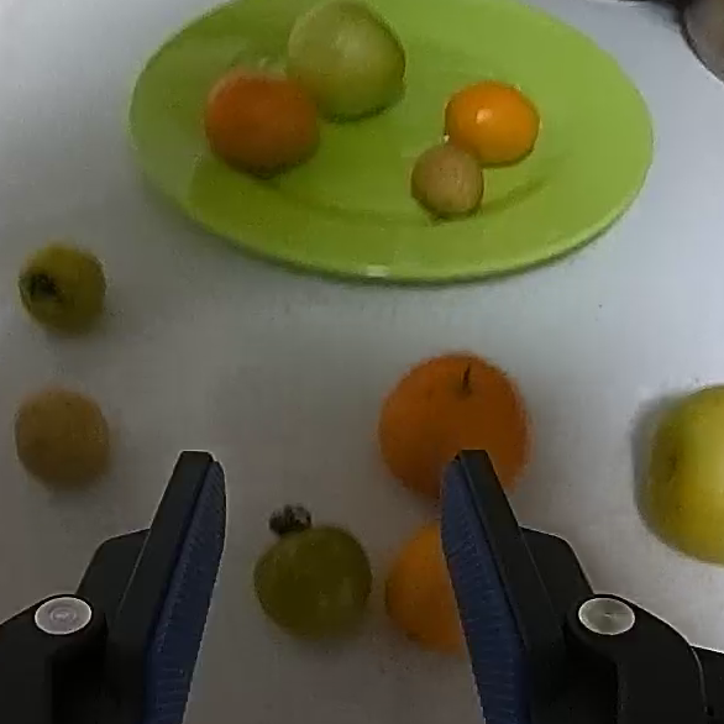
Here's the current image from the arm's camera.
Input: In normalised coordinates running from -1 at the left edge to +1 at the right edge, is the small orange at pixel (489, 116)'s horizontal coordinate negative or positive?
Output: Positive
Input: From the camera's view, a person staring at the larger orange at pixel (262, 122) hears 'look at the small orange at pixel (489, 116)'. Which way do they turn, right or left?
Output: Right
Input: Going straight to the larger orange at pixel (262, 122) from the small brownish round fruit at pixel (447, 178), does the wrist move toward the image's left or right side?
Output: Left
